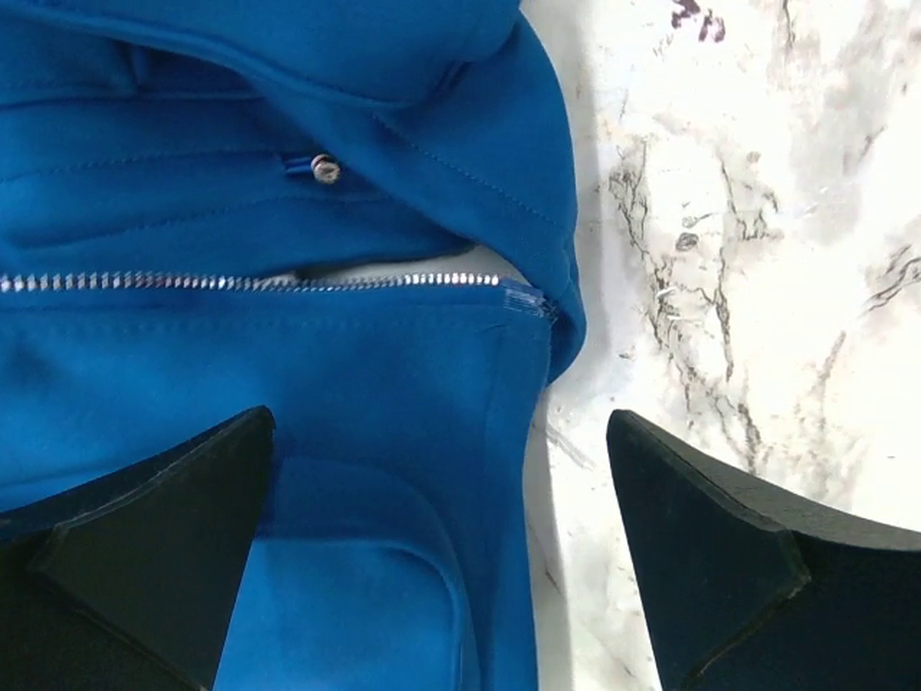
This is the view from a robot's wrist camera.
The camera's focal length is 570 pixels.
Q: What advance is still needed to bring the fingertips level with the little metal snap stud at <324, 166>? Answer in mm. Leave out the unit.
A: 92
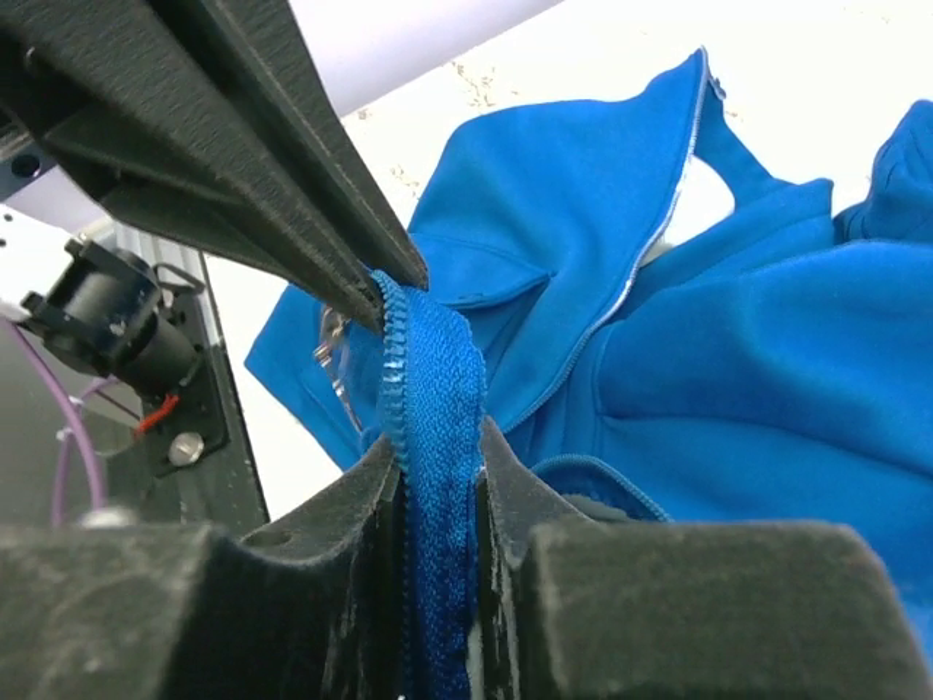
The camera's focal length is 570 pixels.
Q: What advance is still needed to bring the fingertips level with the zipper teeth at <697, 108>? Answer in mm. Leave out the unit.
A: 288
